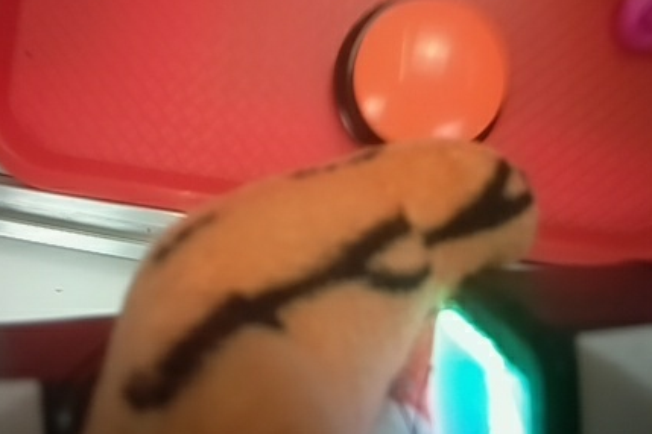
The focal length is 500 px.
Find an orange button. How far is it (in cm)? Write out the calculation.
Position in the image: (427, 67)
Endpoints: (348, 71), (506, 67)
Apparent size = √((506 − 348)² + (71 − 67)²) = 158 px
True size ≈ 7.0 cm
Distance from the camera = focal length × true size ÷ apparent size = 500 × 7.0 ÷ 158 = 22.2 cm
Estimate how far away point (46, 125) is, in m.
0.263
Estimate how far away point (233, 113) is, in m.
0.259
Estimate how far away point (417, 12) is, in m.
0.222
